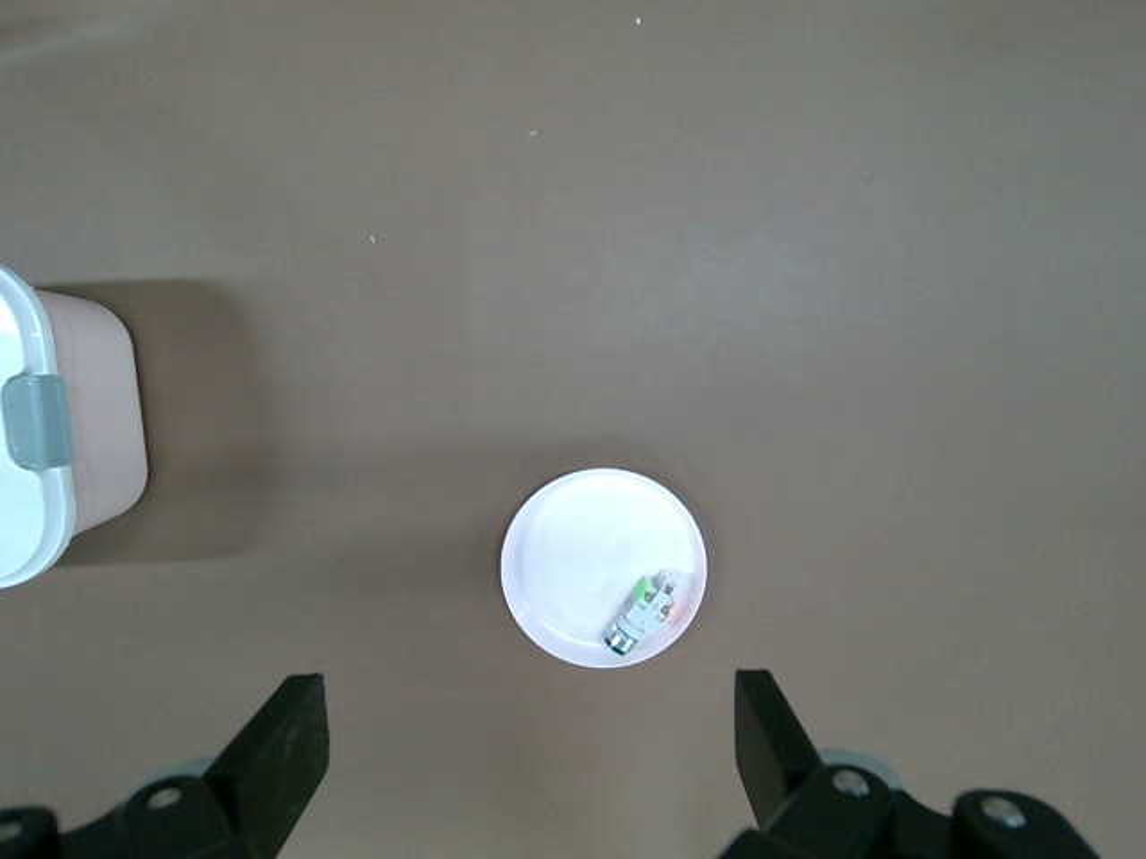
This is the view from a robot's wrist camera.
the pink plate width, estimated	18.6 centimeters
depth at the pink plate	62.6 centimeters
